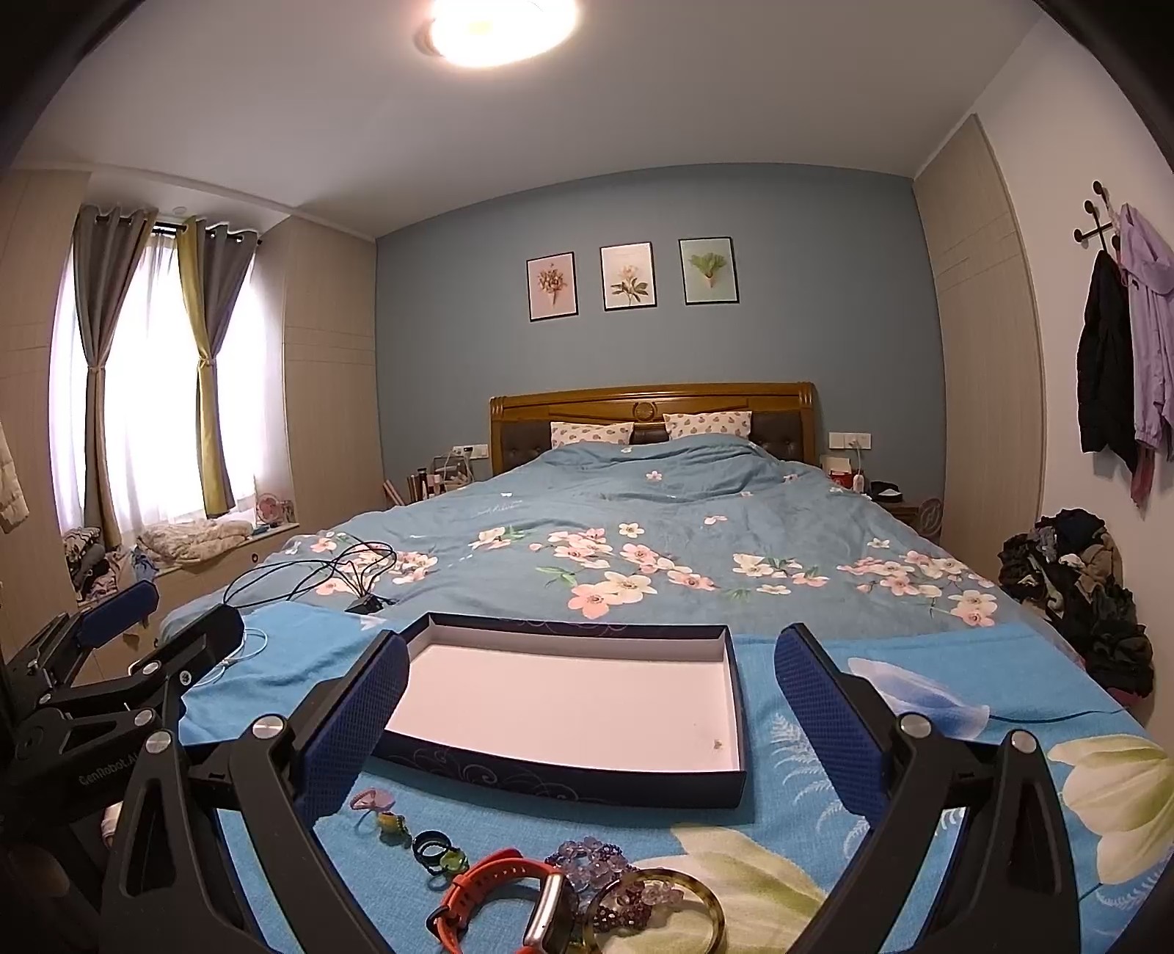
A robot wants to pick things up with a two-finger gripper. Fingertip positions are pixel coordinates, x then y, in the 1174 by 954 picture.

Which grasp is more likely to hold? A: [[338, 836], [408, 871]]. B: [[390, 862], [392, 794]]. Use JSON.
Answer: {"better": "B", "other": "misses"}

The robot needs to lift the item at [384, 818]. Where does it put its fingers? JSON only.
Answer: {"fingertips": [[365, 835], [420, 815]]}

